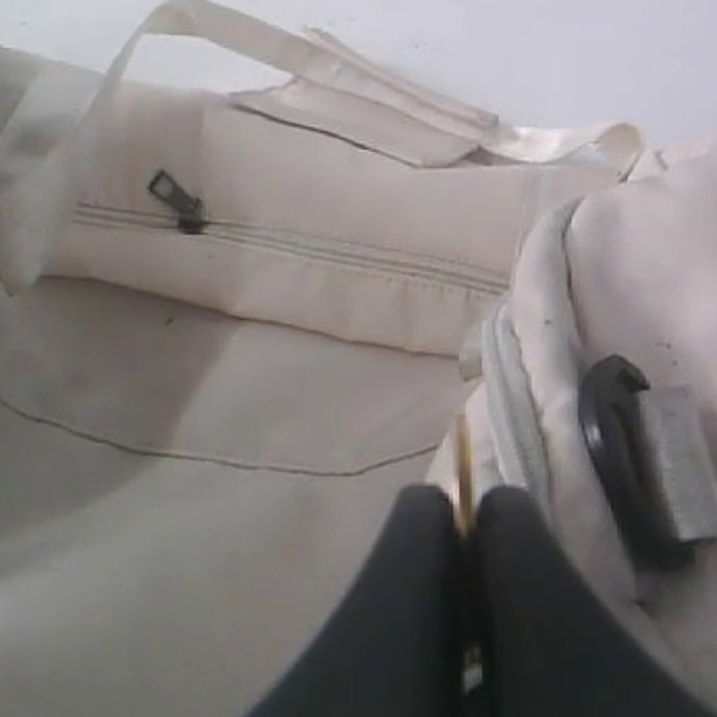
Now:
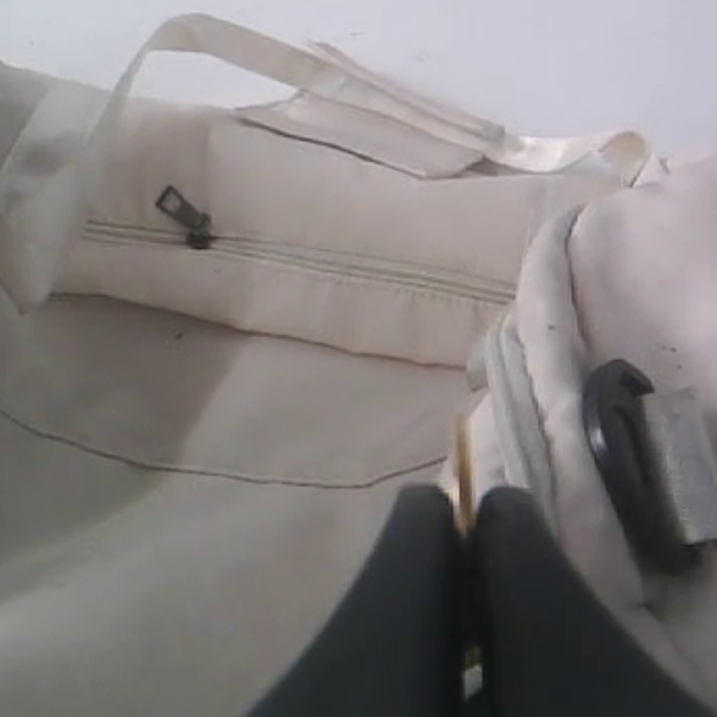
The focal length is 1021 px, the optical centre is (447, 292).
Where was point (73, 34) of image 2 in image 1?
[66, 16]
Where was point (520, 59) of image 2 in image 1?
[517, 49]
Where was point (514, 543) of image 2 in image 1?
on the gripper
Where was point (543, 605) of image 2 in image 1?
on the gripper
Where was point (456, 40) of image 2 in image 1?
[452, 29]
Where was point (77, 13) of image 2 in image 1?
out of view
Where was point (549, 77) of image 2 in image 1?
[546, 68]
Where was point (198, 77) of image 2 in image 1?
[192, 62]
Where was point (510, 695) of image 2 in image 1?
on the gripper
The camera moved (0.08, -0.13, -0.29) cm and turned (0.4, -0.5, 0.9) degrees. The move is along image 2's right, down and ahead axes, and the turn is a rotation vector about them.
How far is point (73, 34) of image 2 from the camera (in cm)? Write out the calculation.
Match in image 1: (66, 16)
Lens distortion: small
Corrected for the turn = (66, 16) rotated by (-0.4, 0.5, -0.9) degrees = (73, 30)
Shift in y = 30 - 34 = -4 px, too small to triangulate
Depth by eye ≈ 57.7 cm
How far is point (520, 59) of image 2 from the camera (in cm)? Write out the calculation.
Match in image 1: (517, 49)
Lens distortion: small
Corrected for the turn = (517, 49) rotated by (-0.4, 0.5, -0.9) degrees = (522, 55)
Shift in y = 55 - 59 = -4 px, too small to triangulate
Depth by eye ≈ 57.3 cm
